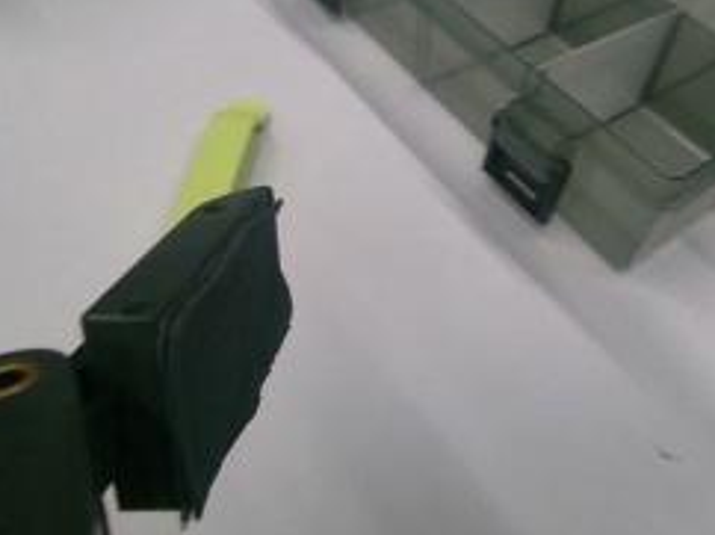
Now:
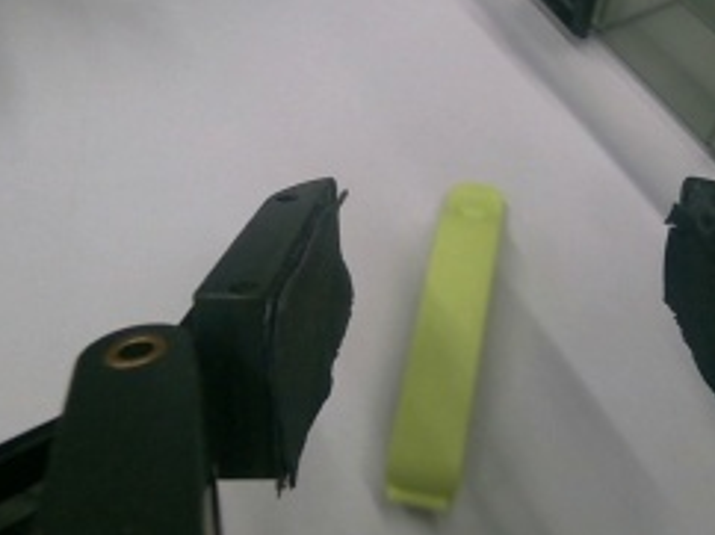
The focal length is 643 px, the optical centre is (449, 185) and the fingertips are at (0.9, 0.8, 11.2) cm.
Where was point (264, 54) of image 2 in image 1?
[102, 31]
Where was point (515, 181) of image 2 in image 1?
[280, 101]
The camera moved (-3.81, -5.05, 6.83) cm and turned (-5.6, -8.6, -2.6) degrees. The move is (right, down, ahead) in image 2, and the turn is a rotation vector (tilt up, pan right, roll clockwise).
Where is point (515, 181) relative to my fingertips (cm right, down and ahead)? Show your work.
Same point in image 1: (280, 101)
Lens distortion: small
Corrected for the turn = (280, 101) rotated by (5.6, 8.6, 2.6) degrees = (383, 34)
Parallax in y = 34 - 181 = -147 px
Pixels from centre = 34 - 185 = -151 px
Depth = (focal length * move down - pixels from centre * move ahead) / parallax = (643 * (-5.05) - (-151) * 6.83) / (-147) = (-3247.15 - (-1031.33)) / (-147) = -2215.82 / (-147) = 15.1 cm
Right of the camera = (x - centre x) * depth / focal length = (515 - 449) * 15.1 / 643 = 1.5 cm
Down from the camera = (y - centre y) * depth / focal length = (181 - 185) * 15.1 / 643 = -0.1 cm
Offset = (right, down, depth) - fingertips = (1.5, -0.1, 15.1) - (0.9, 0.8, 11.2) = (0.6, -0.9, 3.9) cm
If I closed now, would that point be between the fingertips? no
